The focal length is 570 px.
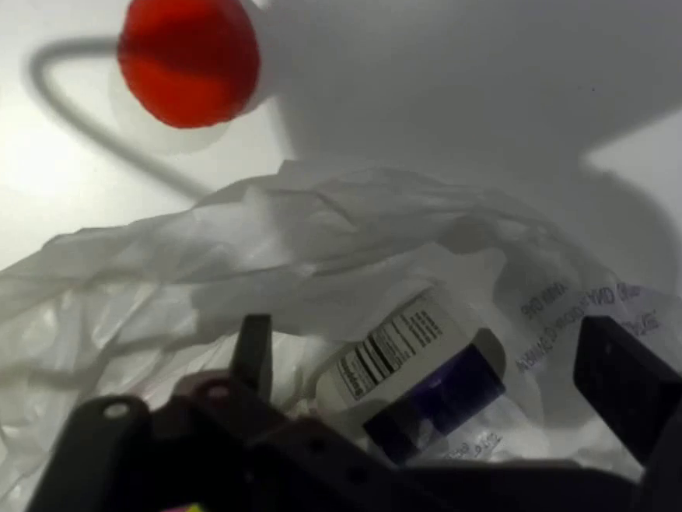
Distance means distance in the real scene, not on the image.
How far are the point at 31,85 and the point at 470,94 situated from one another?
161 mm

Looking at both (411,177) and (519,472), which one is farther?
(411,177)

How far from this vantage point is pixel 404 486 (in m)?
0.081

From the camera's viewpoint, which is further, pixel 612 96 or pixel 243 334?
pixel 612 96

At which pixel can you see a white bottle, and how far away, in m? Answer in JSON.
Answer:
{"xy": [410, 346], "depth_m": 0.204}

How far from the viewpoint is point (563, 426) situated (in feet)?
0.793

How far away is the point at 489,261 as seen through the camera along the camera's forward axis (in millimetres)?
225

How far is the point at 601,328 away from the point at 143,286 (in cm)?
12.3

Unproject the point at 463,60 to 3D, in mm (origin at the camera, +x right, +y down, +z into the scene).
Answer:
(47, -76, 223)

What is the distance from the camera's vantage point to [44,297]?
15.4cm

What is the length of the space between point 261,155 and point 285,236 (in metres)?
0.060

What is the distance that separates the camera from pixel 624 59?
0.778 feet

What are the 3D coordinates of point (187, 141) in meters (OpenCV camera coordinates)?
(-0.057, -0.042, 0.208)

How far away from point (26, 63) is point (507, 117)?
179 mm

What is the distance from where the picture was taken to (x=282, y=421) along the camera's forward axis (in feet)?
0.321

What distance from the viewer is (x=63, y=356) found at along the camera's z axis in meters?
0.153

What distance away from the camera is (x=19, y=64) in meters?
0.190

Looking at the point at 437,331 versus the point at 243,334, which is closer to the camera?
the point at 243,334
